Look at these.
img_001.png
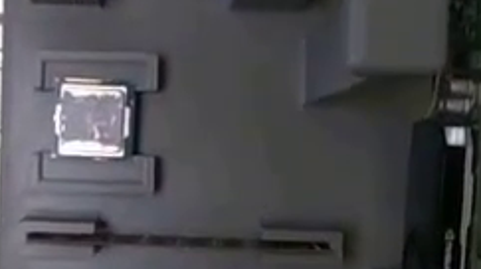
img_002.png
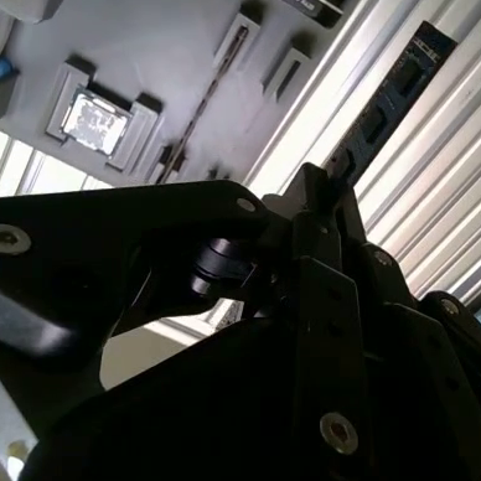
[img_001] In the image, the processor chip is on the left.
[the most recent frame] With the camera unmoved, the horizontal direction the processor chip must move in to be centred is right.
